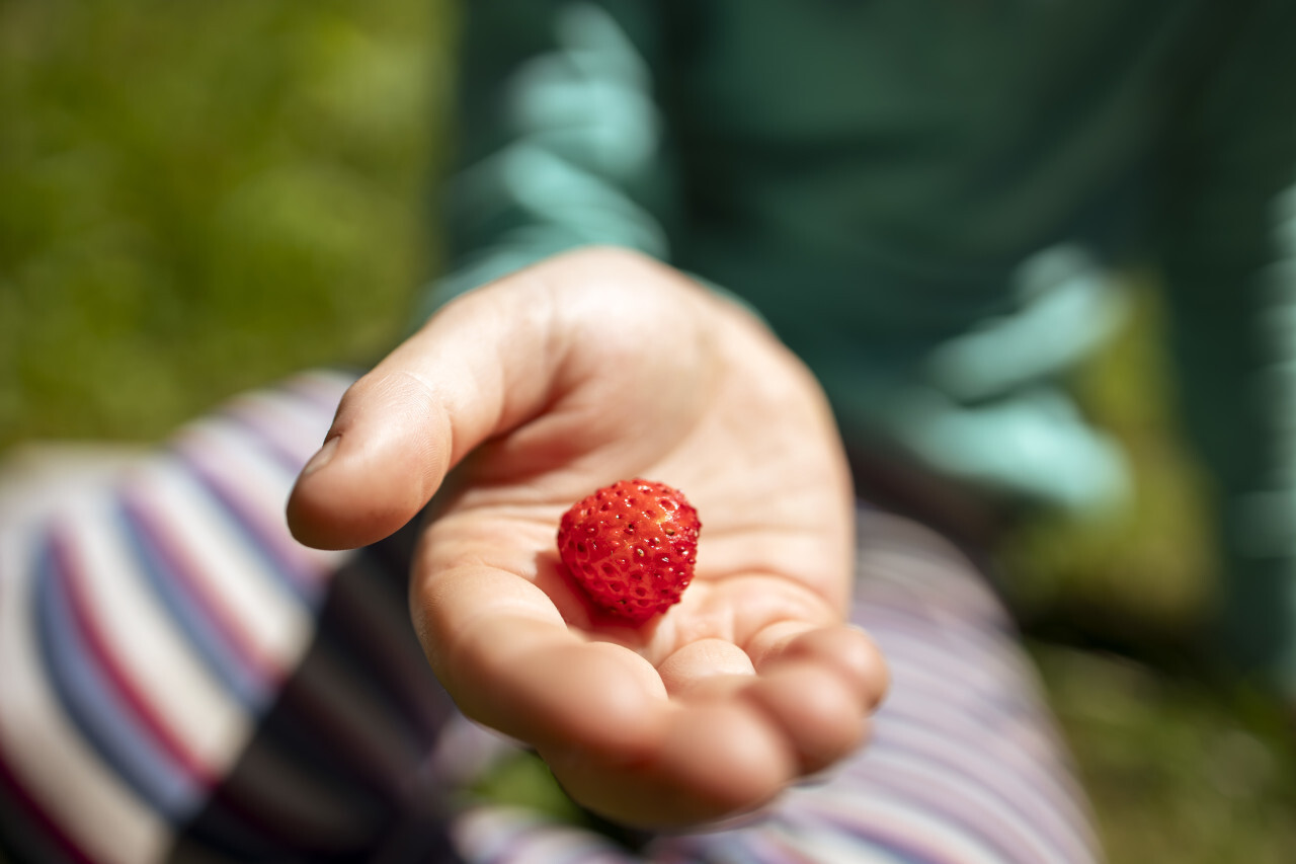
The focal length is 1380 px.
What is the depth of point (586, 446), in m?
0.174
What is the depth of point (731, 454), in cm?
19.0
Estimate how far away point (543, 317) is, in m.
0.166
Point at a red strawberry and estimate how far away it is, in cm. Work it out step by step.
Pixel: (632, 548)
Opposite edges: (592, 494), (672, 605)
Size in pixels = √((672 - 592)² + (605 - 494)²) = 137 px
Actual size ≈ 1.6 cm
Distance from the camera = focal length × actual size / size in pixels = 1380 × 1.6 / 137 = 16.1 cm
